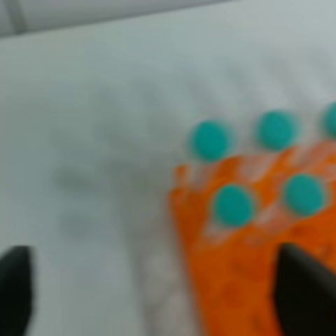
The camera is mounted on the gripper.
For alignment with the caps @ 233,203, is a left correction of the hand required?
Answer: No.
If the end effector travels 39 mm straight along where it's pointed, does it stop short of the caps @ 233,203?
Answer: Yes.
